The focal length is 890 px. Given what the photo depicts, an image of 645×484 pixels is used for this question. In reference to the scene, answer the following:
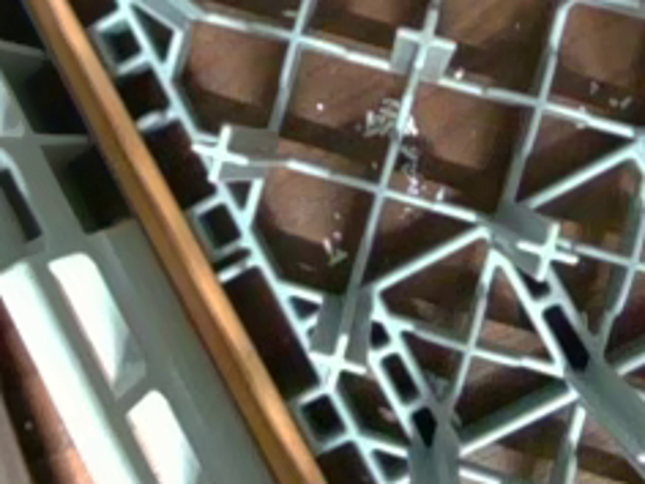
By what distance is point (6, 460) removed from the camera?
0.992 feet

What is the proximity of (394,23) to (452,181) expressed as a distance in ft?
0.18

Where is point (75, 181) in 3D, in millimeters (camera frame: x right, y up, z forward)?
(-74, 18, 260)

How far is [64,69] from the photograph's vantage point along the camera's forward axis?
272 millimetres

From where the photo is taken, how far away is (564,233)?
11.02 inches

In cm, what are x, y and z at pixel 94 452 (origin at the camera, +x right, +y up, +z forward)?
(-5.1, -4.6, 19.9)

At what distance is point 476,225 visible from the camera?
0.27 m

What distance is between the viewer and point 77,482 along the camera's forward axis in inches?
11.97

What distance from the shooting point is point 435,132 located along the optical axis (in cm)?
28.5

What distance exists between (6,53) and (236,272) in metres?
0.10

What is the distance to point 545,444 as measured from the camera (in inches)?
11.17

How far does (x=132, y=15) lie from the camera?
0.900 feet

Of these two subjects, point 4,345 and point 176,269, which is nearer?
point 176,269

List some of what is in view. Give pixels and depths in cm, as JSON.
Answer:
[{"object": "chopstick", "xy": [170, 266], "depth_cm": 27.4}, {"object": "dishwasher rack", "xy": [501, 61], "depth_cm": 28.1}]

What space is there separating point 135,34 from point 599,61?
0.483 ft

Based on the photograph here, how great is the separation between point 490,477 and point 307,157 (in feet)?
0.37
